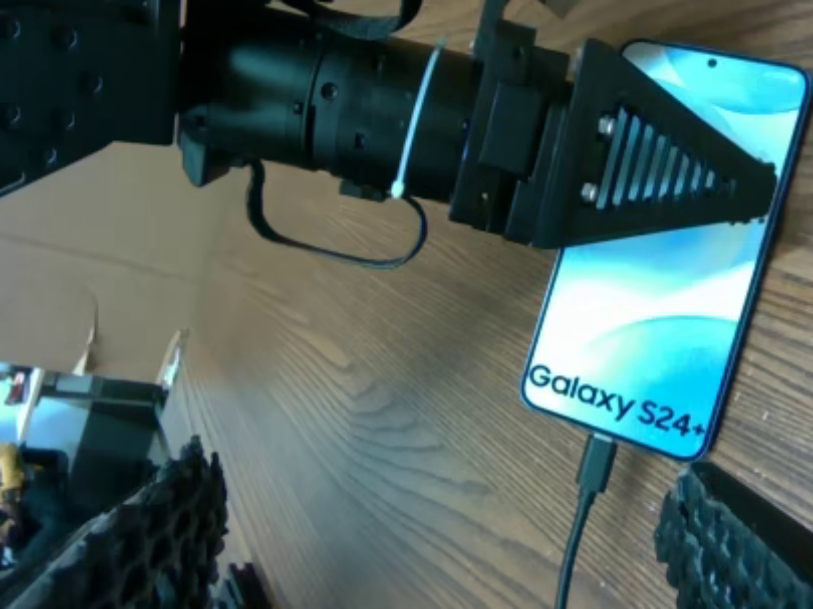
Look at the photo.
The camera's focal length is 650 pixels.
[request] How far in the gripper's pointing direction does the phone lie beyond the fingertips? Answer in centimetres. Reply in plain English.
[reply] It's 16.2 cm.
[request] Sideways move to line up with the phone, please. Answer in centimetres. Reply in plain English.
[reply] For the phone: 7.5 cm to the right.
